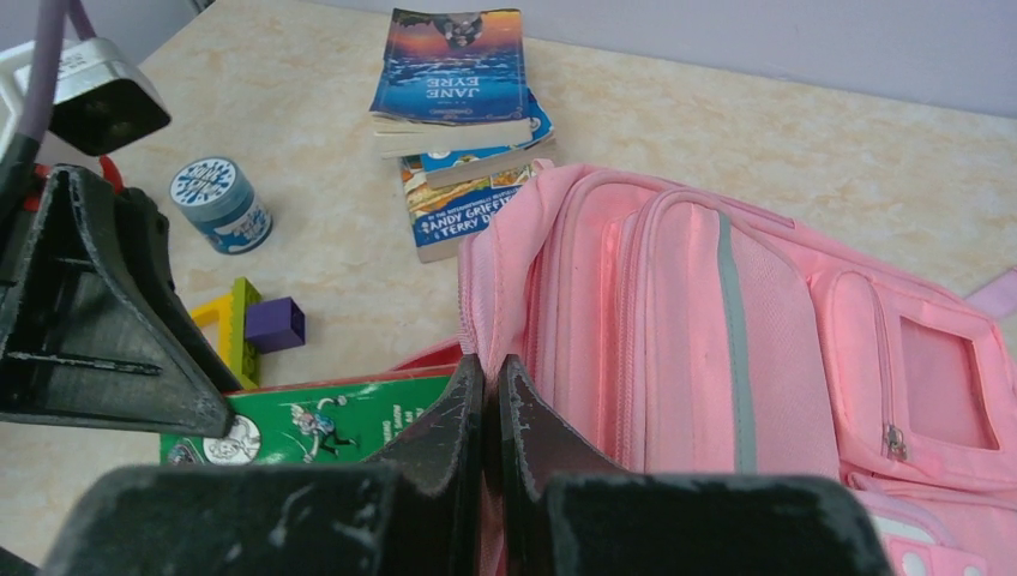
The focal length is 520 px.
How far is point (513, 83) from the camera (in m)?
0.508
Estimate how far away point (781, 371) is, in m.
0.246
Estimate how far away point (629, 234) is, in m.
0.207
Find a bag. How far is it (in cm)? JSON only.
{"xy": [720, 337], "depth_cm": 21.7}
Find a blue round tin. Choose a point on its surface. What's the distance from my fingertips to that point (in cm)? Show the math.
Where the fingertips would meet: pixel (494, 363), depth ≈ 14.9 cm
Blue round tin: pixel (221, 204), depth ≈ 46.0 cm
Forward = object depth − fingertip depth = 46.0 − 14.9 = 31.1 cm
Right of the fingertips ≈ -25.3 cm
Down from the fingertips ≈ -9.8 cm
Distance = √(forward² + right² + down²) = √(31.1² + (-25.3)² + (-9.8)²) = 41.3 cm
